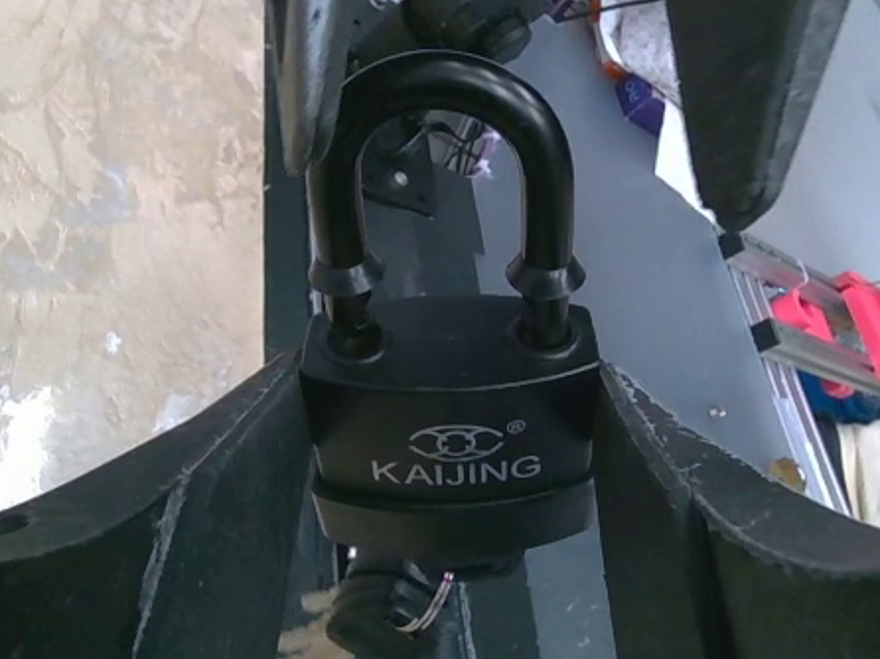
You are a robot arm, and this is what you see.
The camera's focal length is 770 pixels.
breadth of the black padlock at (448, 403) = 4.6 centimetres
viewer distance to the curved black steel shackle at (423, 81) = 10.7 centimetres
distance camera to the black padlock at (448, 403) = 12.4 centimetres
